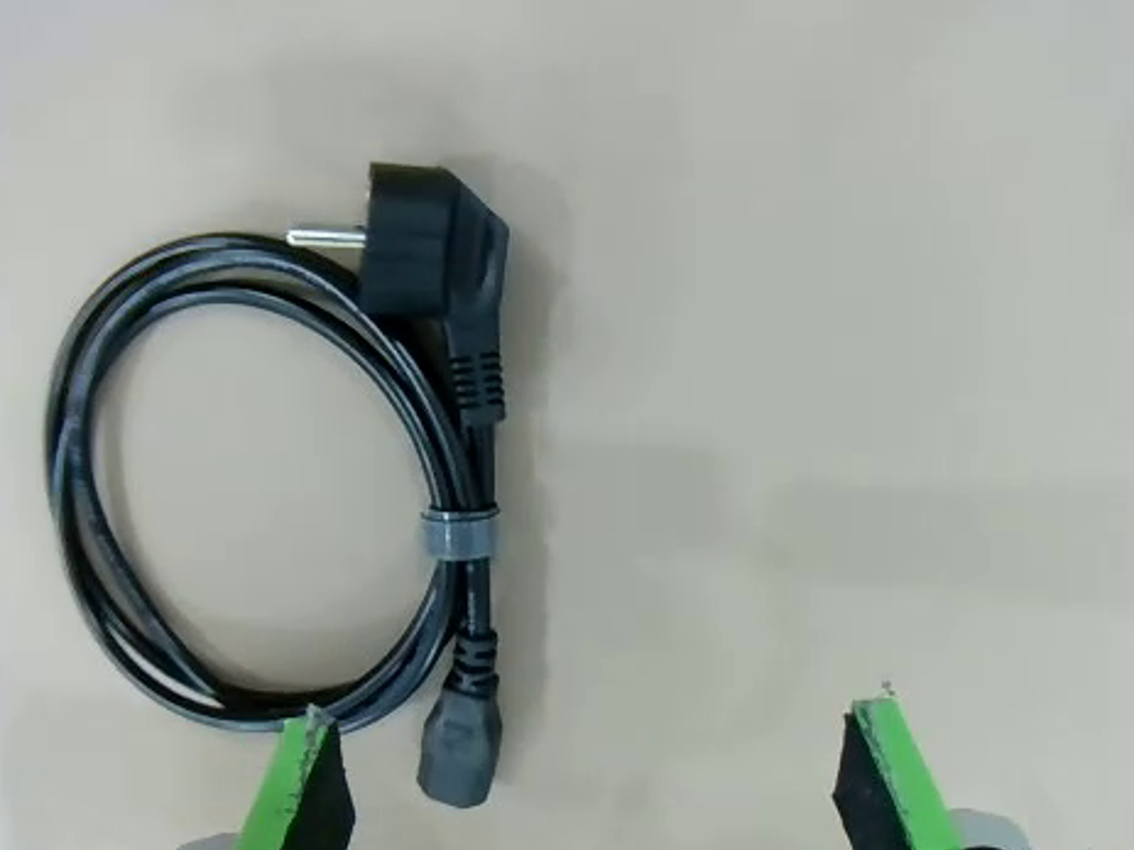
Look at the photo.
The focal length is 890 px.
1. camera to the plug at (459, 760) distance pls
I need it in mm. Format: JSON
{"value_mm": 247}
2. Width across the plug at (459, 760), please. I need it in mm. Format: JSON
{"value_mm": 20}
